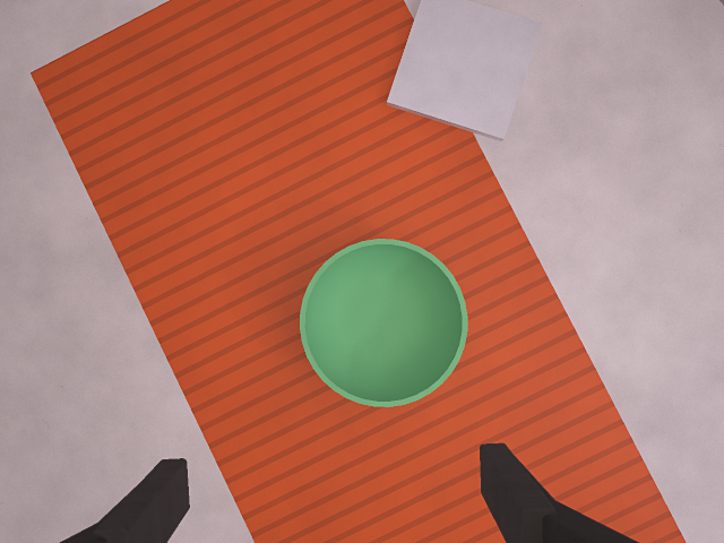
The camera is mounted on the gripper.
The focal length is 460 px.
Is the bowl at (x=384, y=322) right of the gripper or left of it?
With the gripper as reference, the bowl sits to the right.

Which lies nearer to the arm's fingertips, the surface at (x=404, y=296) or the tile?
Relative to the fingertips, the closer of the surface at (x=404, y=296) and the tile is the surface at (x=404, y=296).

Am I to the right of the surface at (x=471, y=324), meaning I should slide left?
Nope.

